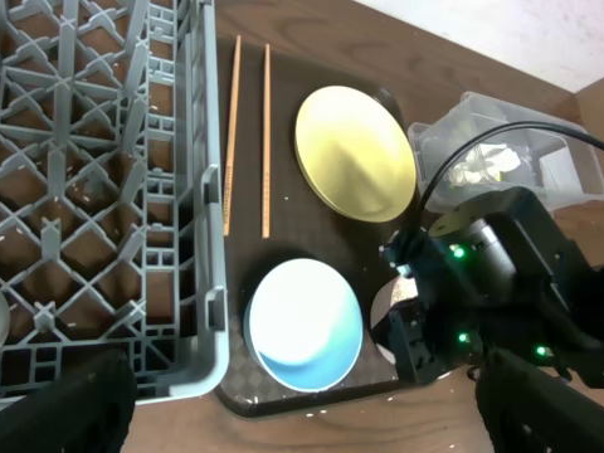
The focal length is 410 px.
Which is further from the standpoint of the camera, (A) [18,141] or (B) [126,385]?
(A) [18,141]

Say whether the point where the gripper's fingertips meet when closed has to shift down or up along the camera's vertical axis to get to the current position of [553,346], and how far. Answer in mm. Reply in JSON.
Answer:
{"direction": "down", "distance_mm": 40}

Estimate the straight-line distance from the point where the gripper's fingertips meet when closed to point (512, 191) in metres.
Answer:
0.219

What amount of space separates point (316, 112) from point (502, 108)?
28.5 centimetres

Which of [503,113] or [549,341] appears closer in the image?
[549,341]

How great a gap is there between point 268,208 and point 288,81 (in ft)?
0.580

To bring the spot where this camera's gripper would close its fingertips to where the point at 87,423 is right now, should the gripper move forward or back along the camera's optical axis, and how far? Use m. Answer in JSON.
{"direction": "back", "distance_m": 0.019}

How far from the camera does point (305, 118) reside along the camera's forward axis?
19.37 inches

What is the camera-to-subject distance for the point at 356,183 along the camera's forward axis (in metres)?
0.514

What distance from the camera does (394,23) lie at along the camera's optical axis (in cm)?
66.7

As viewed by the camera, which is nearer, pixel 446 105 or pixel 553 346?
pixel 553 346

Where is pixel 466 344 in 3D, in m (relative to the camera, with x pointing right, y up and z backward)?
(0.123, -0.088, -0.306)

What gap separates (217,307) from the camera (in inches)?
11.44

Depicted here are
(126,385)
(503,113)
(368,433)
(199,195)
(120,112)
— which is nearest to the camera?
(126,385)

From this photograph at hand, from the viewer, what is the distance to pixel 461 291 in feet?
0.938

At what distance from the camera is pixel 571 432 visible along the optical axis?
0.064 metres

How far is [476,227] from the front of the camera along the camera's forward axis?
0.253 meters

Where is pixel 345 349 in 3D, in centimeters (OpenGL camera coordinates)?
(4.2, -11.9, -39.7)

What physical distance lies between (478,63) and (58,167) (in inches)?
29.31

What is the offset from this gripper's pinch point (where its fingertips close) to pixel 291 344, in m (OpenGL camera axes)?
(-0.010, -0.083, -0.310)

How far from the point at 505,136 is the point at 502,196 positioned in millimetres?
468

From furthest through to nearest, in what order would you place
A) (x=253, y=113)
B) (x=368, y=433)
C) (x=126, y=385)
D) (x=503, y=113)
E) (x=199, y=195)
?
(x=503, y=113)
(x=253, y=113)
(x=368, y=433)
(x=199, y=195)
(x=126, y=385)

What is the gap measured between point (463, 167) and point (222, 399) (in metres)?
0.419

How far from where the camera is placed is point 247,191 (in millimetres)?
434

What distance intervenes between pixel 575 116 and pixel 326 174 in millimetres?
753

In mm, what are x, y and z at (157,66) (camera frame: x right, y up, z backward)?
(-147, 163, -414)

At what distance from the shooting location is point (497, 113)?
0.591 m
